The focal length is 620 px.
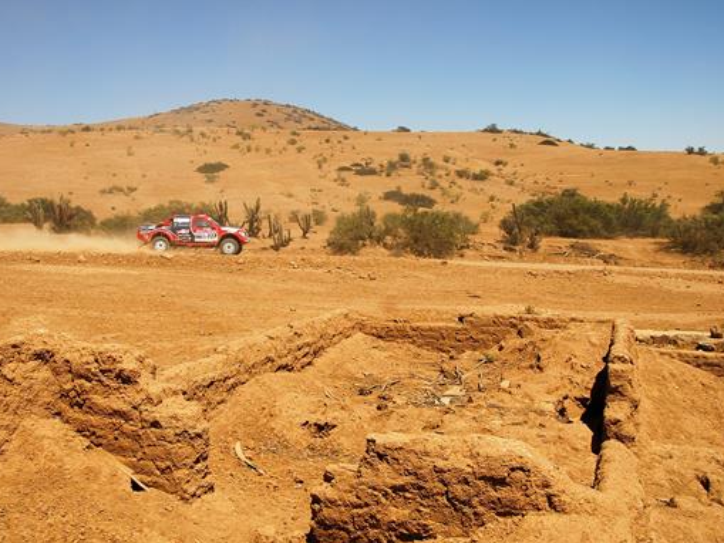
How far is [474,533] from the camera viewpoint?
460cm

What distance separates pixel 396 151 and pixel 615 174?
748 inches

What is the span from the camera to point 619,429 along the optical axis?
20.9 ft

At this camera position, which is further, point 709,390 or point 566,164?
point 566,164

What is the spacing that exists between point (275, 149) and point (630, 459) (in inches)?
2016

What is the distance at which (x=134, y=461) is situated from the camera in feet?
17.8

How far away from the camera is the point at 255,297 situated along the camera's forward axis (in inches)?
611

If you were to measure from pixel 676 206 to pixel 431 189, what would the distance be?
15.3 metres

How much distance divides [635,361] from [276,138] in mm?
54303

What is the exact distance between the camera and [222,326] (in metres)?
12.6

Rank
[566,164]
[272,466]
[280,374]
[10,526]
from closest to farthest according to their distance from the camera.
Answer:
1. [10,526]
2. [272,466]
3. [280,374]
4. [566,164]

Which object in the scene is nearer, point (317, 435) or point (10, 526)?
point (10, 526)

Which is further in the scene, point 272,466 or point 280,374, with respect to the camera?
point 280,374

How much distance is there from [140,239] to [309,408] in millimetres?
15796

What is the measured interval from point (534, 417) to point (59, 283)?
12589mm

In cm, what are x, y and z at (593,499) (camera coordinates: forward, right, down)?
(450, 165, 163)

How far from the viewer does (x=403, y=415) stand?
7.76m

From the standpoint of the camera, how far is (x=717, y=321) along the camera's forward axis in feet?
47.5

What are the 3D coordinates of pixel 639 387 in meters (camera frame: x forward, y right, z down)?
(7.70, 3.36, 1.41)

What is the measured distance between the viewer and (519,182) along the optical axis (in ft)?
167

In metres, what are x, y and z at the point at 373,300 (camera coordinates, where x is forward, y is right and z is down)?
(15.74, 0.28, 0.74)

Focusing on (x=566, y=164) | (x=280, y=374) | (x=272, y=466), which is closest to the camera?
(x=272, y=466)

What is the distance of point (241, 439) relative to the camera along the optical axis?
6680 mm
